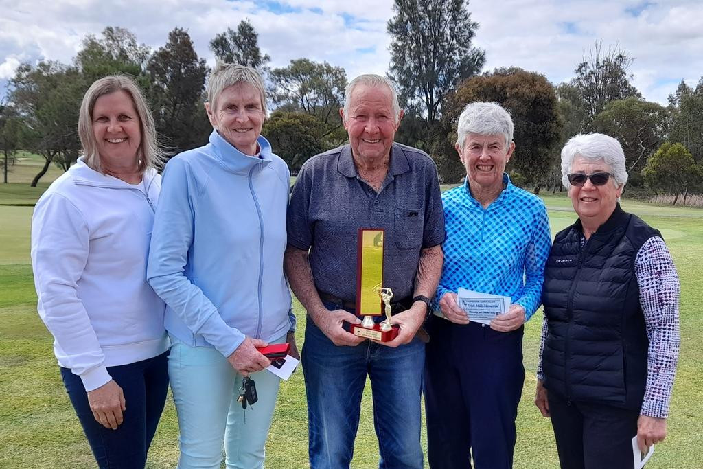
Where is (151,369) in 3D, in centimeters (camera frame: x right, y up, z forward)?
(-86, -58, 224)

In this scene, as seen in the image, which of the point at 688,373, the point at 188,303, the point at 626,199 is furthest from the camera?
the point at 626,199

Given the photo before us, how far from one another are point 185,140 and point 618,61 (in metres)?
44.2

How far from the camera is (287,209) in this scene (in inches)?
98.3

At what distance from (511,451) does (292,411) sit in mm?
1847

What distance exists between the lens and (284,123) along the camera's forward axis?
121 feet

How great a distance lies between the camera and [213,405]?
7.30 feet

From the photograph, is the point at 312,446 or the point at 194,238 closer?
the point at 194,238

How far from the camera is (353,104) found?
7.93 ft

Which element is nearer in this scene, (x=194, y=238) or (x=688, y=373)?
(x=194, y=238)

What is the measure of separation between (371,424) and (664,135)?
1944 inches

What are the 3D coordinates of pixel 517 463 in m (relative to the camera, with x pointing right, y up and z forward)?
(1.00, -1.38, 3.14)

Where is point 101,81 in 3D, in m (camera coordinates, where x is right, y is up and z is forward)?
(-1.05, 0.64, 2.18)

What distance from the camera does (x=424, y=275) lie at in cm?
251

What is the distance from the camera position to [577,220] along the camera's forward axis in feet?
8.46

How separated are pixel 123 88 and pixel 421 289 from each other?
1.60m

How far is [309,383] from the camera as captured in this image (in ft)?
8.68

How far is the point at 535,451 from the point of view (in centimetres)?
331

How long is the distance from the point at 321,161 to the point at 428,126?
37.6m

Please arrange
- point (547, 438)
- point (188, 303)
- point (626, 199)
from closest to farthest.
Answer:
point (188, 303)
point (547, 438)
point (626, 199)

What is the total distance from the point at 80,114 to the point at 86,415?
1235mm

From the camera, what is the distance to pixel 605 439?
7.34ft

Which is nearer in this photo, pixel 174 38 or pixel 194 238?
pixel 194 238
